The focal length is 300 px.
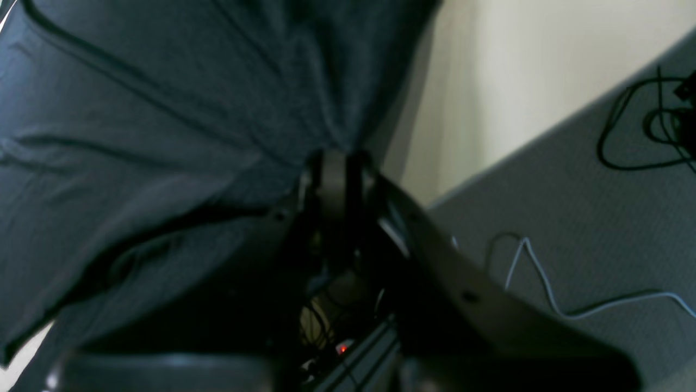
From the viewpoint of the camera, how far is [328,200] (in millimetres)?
96

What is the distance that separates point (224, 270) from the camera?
0.066 metres

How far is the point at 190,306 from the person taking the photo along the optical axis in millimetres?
55

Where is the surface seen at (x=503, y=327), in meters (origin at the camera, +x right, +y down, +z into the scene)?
(0.026, 0.022, 0.050)

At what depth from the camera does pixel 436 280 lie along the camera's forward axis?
0.060 metres

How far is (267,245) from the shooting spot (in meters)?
0.074

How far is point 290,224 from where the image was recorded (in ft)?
0.269

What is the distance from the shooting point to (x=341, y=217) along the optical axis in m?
0.097

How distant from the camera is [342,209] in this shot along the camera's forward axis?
96 millimetres

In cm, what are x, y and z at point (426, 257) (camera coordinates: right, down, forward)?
(1.7, 1.4, 6.6)

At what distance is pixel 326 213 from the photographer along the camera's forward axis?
9.7cm

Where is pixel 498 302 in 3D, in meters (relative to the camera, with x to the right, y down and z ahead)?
(0.028, 0.020, 0.055)
